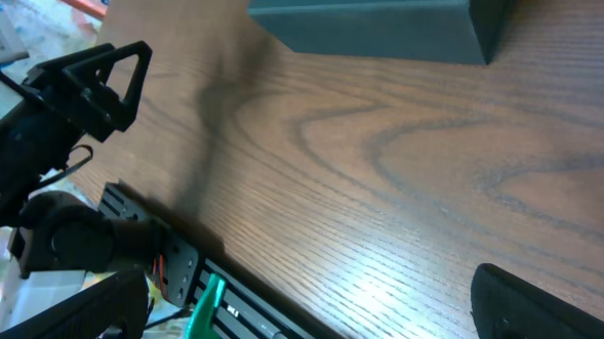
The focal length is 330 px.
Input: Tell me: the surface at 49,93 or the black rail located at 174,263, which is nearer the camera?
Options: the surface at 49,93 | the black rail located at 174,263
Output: the surface at 49,93
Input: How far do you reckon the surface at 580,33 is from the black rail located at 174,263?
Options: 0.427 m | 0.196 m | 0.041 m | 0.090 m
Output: 0.427 m
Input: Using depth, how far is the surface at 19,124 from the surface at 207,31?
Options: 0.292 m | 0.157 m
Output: 0.292 m
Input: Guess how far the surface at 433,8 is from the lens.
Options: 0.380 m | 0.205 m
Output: 0.205 m
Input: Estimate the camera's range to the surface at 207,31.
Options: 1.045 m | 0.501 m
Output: 0.501 m
